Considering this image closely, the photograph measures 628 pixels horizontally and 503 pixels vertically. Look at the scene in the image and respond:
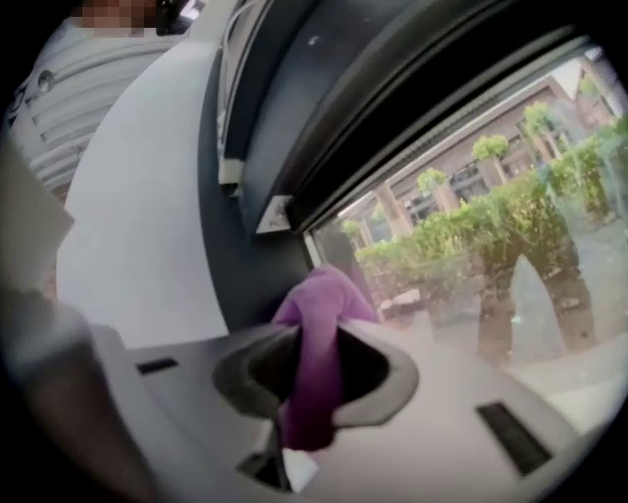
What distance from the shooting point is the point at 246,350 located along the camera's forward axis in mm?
59

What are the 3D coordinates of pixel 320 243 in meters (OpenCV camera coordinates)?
(0.008, -0.011, 0.195)

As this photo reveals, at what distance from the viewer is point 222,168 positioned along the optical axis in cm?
12.5

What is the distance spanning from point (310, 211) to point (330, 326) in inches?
4.30

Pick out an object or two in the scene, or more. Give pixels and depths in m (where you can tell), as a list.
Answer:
- clear window glass [473, 246]
- crumpled purple cloth [324, 299]: 0.103 m

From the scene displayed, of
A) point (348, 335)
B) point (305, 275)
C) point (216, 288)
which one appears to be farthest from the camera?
point (305, 275)

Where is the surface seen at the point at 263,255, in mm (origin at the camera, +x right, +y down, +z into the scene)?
(-53, 5, 155)

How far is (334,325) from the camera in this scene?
93mm

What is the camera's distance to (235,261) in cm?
13.9

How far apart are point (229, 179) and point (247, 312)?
0.450ft

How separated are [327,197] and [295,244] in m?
0.07

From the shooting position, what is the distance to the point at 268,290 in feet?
0.49

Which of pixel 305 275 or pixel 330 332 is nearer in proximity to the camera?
pixel 330 332

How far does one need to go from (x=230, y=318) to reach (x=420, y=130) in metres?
0.21

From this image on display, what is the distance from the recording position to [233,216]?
14.7cm

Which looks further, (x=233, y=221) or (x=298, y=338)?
(x=233, y=221)

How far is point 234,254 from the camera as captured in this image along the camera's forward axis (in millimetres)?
140

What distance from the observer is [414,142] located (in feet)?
0.23
